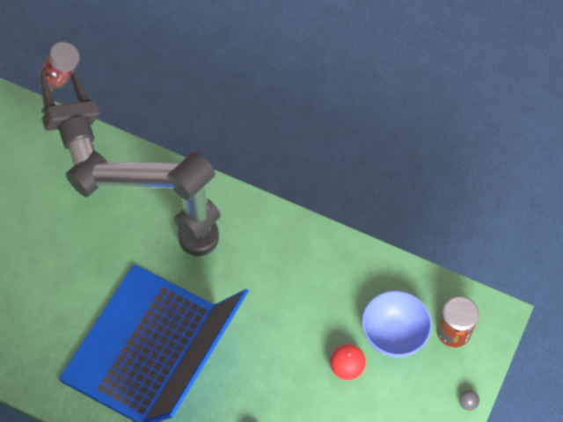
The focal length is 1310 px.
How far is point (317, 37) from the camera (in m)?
3.95
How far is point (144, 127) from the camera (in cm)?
379.4
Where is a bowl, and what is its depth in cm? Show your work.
Location: (397, 323)
Edges: (372, 300), (420, 347)
Span in the image = sqrt((420 - 372)^2 + (347 - 300)^2) = 67 px
True span ≈ 14.1 cm
Depth = focal length * true span / span in the image = 1310 * 14.1 / 67 = 275.7 cm
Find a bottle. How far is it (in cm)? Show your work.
Location: (60, 65)
Edges: (48, 83), (71, 44)
Span in the image = sqrt((71 - 48)^2 + (83 - 44)^2) = 45 px
True span ≈ 9.7 cm
Depth = focal length * true span / span in the image = 1310 * 9.7 / 45 = 282.4 cm
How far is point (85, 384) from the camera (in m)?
2.69
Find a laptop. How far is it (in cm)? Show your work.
Location: (148, 346)
Edges: (109, 408), (181, 288)
Span in the image = sqrt((181 - 109)^2 + (408 - 288)^2) = 140 px
True span ≈ 29.9 cm
Depth = focal length * true span / span in the image = 1310 * 29.9 / 140 = 279.8 cm
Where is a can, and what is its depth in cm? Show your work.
Location: (457, 322)
Edges: (441, 315), (473, 328)
Span in the image = sqrt((473 - 441)^2 + (328 - 315)^2) = 35 px
True span ≈ 7.1 cm
Depth = focal length * true span / span in the image = 1310 * 7.1 / 35 = 265.7 cm
